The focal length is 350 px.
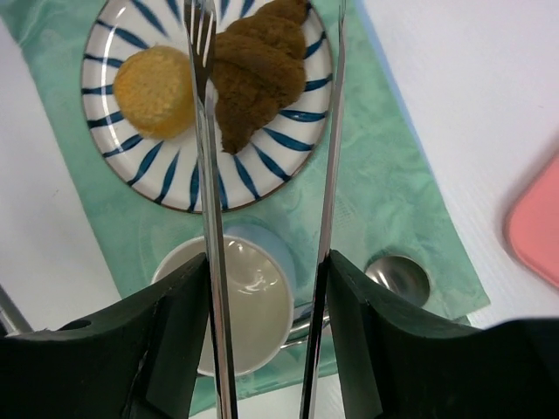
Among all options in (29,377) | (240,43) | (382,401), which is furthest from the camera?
(240,43)

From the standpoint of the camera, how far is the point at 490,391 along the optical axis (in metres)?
0.035

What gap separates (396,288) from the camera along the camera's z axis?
0.854ft

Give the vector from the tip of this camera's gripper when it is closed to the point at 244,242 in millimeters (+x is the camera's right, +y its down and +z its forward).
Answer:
(-15, -3, 40)

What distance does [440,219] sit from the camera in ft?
0.862

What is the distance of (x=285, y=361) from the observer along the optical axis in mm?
287

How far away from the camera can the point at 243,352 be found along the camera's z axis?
0.679ft

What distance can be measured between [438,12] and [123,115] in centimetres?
25.0

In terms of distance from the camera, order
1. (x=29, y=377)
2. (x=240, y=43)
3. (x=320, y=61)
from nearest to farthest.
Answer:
(x=29, y=377), (x=240, y=43), (x=320, y=61)

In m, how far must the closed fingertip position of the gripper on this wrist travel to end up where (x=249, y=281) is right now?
0.132

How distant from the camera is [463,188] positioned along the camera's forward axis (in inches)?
10.58

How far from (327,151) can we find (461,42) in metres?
0.131

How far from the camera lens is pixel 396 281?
26.0cm

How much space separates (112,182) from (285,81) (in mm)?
171

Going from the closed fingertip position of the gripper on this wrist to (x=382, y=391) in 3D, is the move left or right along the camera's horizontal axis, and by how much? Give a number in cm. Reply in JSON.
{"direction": "right", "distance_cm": 2.4}

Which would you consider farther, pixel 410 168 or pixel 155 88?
pixel 410 168

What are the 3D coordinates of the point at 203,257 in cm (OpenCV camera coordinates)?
(-3.0, 1.7, 13.1)

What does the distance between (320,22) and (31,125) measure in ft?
0.856

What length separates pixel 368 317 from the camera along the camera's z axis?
0.254ft

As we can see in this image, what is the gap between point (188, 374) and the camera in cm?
10.1

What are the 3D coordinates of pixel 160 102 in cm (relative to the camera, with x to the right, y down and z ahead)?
(-8.5, -7.7, 24.2)

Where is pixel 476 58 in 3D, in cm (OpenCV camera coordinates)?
(14.9, -11.7, 26.0)

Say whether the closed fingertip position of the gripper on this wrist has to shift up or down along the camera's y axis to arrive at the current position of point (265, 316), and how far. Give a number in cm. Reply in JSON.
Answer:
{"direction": "down", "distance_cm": 4.9}

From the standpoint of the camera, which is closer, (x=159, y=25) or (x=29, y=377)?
(x=29, y=377)

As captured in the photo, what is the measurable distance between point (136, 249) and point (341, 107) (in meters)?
0.206

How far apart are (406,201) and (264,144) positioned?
0.119 m

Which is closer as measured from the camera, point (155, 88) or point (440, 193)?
point (155, 88)
